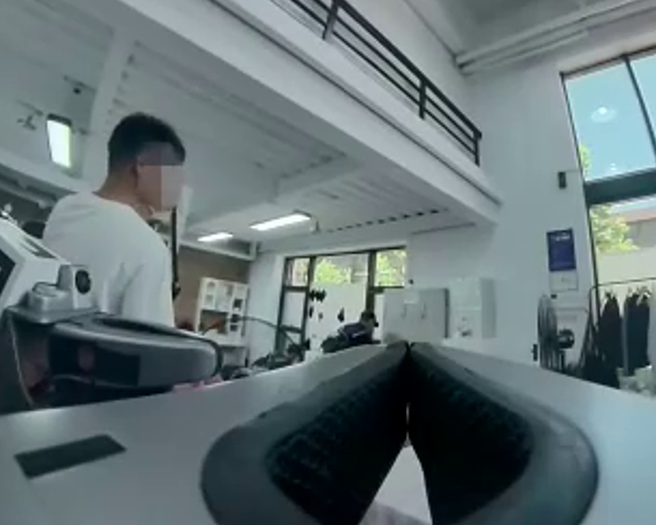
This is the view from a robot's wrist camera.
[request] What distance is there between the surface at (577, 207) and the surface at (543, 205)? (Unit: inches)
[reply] roughly 16.4 in
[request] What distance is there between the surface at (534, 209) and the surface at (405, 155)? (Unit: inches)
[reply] roughly 80.0 in
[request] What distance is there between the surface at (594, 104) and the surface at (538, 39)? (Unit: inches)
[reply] roughly 46.8 in
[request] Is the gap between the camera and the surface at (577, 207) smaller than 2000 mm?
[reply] no
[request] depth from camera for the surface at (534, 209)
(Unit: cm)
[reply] Its depth is about 331.6 cm.
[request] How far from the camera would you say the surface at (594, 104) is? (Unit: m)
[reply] Approximately 2.947 m.
